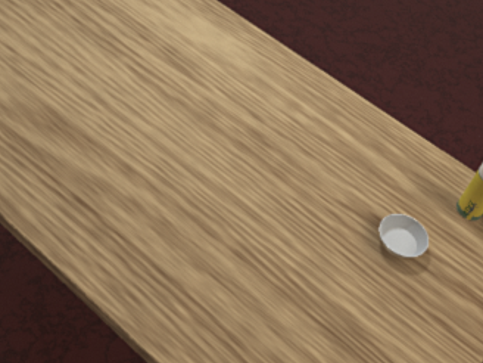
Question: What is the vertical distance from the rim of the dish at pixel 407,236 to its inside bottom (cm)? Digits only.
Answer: 2.4

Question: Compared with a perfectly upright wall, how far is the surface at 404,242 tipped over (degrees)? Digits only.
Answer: 90

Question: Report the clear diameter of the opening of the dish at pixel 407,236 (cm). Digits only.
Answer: 9.0

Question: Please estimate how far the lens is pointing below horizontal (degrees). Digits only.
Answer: 50

